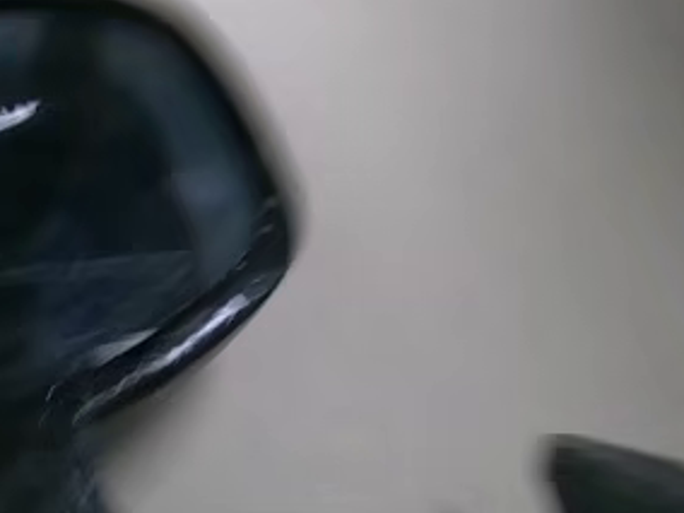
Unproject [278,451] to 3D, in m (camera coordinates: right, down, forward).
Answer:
(-0.007, 0.023, 0.111)

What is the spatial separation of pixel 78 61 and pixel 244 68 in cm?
2.8

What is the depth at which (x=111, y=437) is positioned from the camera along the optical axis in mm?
108

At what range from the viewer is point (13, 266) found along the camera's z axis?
0.098m

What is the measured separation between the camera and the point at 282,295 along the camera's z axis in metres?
0.120

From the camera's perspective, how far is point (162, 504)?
0.348 ft

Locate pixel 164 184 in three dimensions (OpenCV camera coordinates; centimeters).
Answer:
(-2.0, -0.8, 10.8)

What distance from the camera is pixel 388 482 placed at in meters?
0.112

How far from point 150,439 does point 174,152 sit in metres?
0.034

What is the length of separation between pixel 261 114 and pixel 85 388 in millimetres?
51

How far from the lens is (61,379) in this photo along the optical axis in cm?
9.3

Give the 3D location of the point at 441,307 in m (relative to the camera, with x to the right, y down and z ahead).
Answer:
(0.012, 0.007, 0.124)

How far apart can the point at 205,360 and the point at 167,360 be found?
0.048 feet

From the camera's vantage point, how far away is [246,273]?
0.106 metres

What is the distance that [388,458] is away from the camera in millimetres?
113

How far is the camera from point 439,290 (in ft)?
0.412
